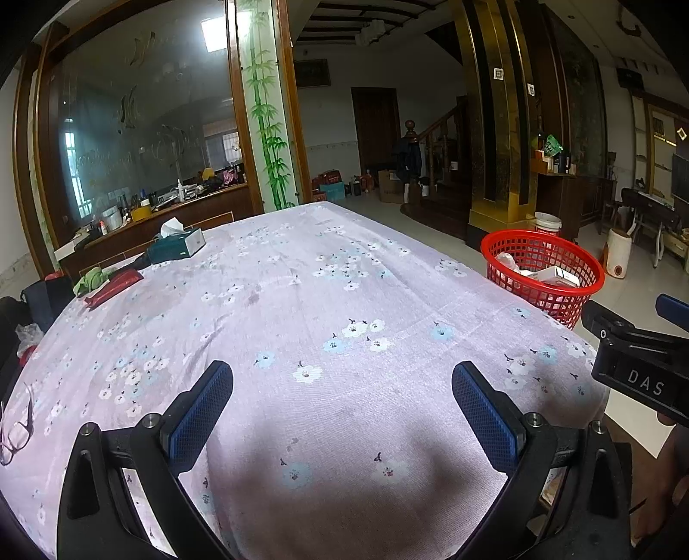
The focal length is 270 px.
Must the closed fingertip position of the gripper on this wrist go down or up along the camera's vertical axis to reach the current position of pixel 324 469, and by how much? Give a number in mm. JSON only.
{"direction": "down", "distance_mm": 87}

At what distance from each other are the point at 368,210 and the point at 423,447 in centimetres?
364.8

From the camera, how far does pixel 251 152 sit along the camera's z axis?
107.8 centimetres

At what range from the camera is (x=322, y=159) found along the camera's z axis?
4434mm

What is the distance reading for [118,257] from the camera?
961mm

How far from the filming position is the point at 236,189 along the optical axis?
1.112m

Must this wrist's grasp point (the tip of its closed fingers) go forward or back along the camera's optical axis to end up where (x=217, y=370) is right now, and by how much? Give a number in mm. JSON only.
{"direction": "back", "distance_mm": 36}

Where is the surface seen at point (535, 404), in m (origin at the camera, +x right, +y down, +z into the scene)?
(0.145, 0.089, 0.146)

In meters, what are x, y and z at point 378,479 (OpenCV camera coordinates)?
(0.022, 0.121, 0.134)

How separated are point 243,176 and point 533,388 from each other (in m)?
1.311

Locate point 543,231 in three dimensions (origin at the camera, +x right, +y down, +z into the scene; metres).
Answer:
(1.751, -0.485, 1.797)

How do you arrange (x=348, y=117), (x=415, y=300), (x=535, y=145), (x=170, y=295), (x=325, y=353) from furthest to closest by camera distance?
(x=348, y=117) → (x=535, y=145) → (x=170, y=295) → (x=415, y=300) → (x=325, y=353)

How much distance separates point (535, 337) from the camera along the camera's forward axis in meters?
0.204

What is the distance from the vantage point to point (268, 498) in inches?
4.95

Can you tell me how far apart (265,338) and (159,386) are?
13.7cm

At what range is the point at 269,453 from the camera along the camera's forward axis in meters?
0.160

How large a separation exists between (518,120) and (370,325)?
211.9 cm

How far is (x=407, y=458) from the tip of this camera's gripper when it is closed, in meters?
0.090

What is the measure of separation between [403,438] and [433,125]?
11.369 ft

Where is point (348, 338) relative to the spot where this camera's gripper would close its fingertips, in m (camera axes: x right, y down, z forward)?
(0.006, 0.018, 0.135)

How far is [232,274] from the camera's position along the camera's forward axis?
450 millimetres

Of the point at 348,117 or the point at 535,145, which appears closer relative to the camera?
the point at 535,145

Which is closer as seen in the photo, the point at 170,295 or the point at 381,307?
the point at 381,307

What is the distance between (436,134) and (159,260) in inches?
141.33

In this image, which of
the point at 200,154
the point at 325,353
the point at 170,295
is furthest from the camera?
the point at 200,154

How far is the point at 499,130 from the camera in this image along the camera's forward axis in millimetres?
1461

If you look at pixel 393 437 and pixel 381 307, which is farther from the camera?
pixel 381 307
